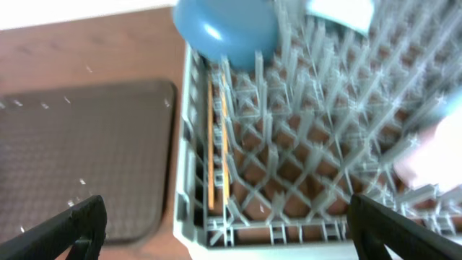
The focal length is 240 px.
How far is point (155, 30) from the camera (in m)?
0.558
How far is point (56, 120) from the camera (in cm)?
45.1
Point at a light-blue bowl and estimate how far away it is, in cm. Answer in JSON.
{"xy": [228, 28], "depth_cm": 35.9}
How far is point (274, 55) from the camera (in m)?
0.454
